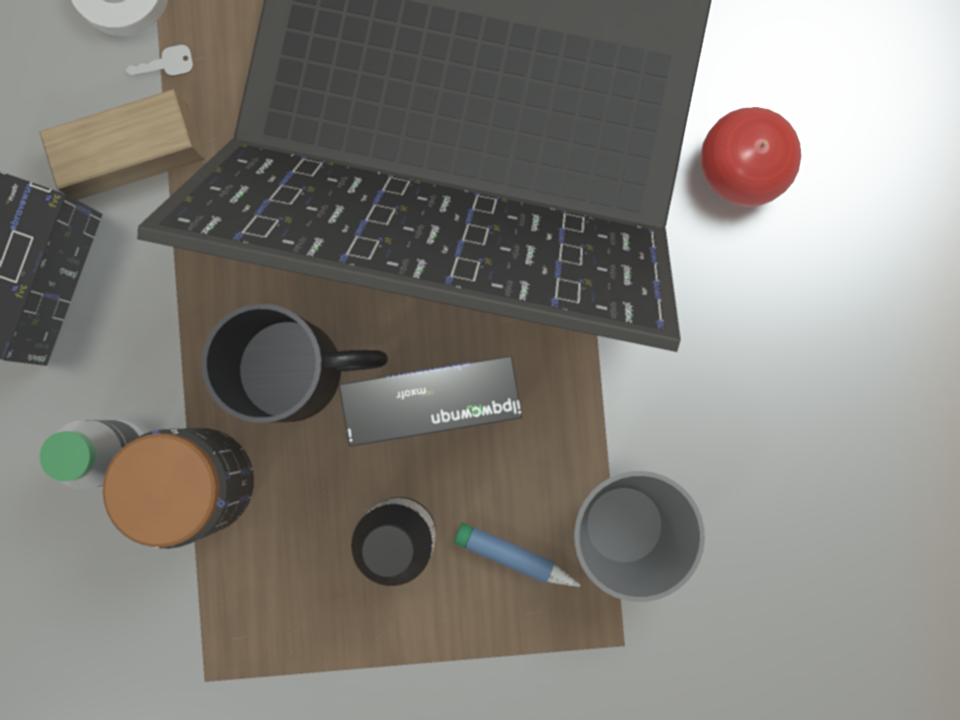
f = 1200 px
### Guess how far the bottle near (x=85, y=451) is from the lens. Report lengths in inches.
28.3 inches.

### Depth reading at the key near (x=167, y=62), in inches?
32.9 inches.

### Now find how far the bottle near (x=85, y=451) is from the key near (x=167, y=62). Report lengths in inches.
11.3 inches.

